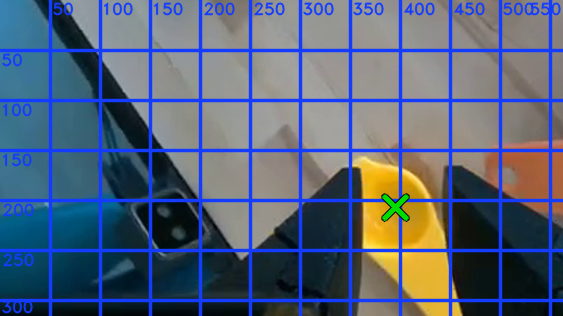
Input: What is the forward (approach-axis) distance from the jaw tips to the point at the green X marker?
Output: Approx. 16.5 cm.
